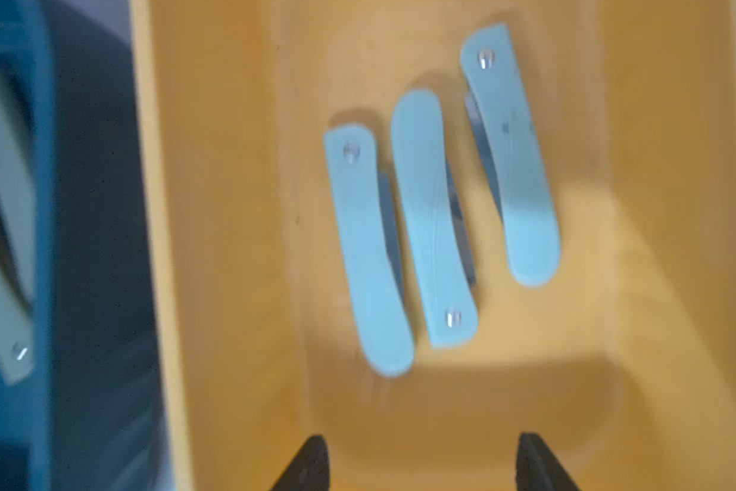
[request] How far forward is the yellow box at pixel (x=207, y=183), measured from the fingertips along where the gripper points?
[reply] 58 millimetres
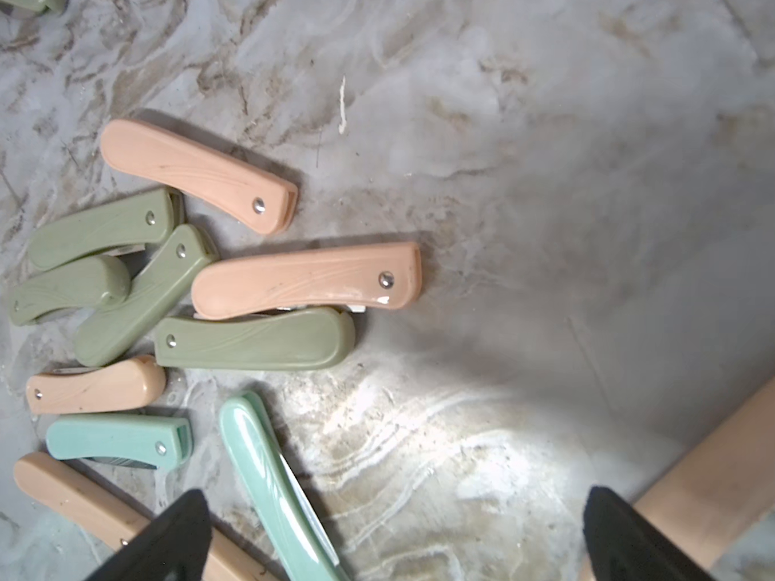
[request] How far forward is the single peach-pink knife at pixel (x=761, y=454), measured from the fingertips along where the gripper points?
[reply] 11 millimetres
